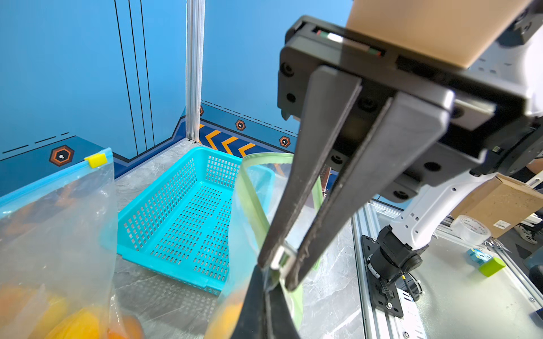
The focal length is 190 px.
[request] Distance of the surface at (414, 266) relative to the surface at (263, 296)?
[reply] 515 mm.
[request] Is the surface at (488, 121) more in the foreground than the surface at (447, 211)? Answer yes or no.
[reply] Yes.
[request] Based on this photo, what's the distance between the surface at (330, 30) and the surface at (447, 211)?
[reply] 428 mm.
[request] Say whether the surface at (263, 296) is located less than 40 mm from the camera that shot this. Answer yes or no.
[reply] No.
